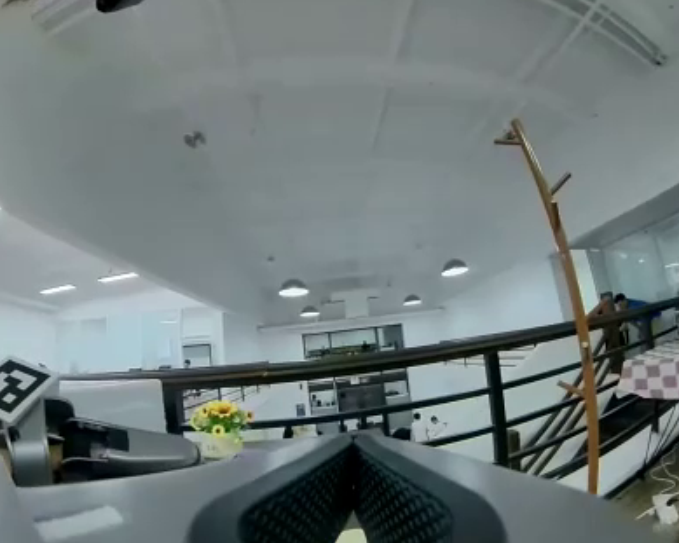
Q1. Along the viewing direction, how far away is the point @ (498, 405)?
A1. about 0.93 m

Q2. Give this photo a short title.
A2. Gripper's view past an indoor railing

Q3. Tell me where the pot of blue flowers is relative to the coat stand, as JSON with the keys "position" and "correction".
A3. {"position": "left of the coat stand", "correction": "the flowers are mainly yellow, not blue"}

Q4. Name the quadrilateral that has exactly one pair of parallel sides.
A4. A trapezoid (trapezium in British English)

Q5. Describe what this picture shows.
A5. A wide-angle view from a robot's gripper shows a bright white indoor space with a dark railing, a wooden coat stand, a pot of yellow flowers, a checked cloth and hanging dome lamps.

